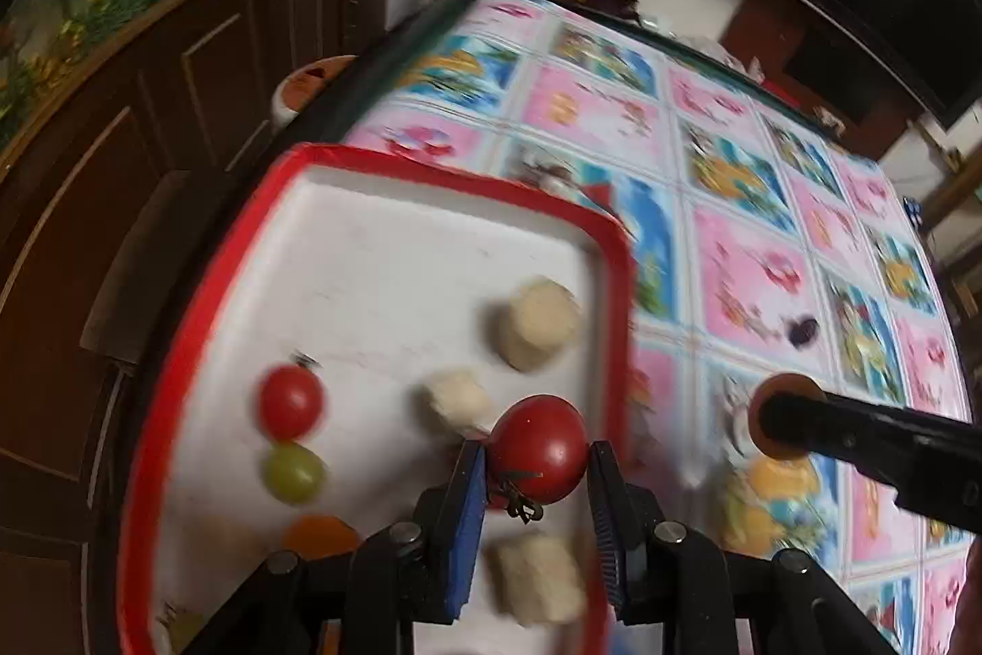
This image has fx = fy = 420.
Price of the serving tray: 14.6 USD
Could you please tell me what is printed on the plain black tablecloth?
The tablecloth isn't plain black; it has a colourful pattern of mostly pink and blue panels.
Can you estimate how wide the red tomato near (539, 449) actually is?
The estimated width of the red tomato near (539, 449) is 2.8 centimeters.
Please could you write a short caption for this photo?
Gripper holding a tomato over a tray
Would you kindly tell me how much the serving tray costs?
14.6 USD
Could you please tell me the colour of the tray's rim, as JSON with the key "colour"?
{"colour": "red"}
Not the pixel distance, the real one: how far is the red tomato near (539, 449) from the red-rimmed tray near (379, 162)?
Going straight from the red tomato near (539, 449) to the red-rimmed tray near (379, 162) covers 18.3 centimeters.
